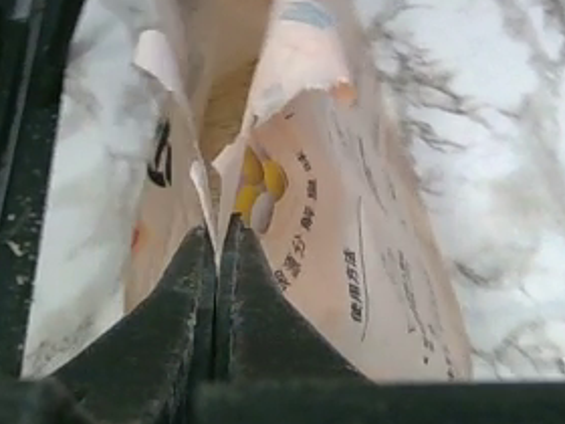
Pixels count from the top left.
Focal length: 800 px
- Please tell me whether the spot at pixel (457, 47) or the spot at pixel (271, 81) is farther from the camera. Reply in plain English.
- The spot at pixel (457, 47) is the farther one.
- Please tell me whether the spot at pixel (259, 249) or the spot at pixel (184, 318) is farther from the camera. Reply in plain English.
- The spot at pixel (259, 249) is the farther one.
- Please tell me whether the spot at pixel (487, 39) or the spot at pixel (493, 223) is farther from the camera. Reply in plain English.
- The spot at pixel (487, 39) is the farther one.
- Please determine how far apart the spot at pixel (271, 81) and the spot at pixel (457, 47) are. Give it in centimeters. Reply in plain English.
- approx 31.4 cm
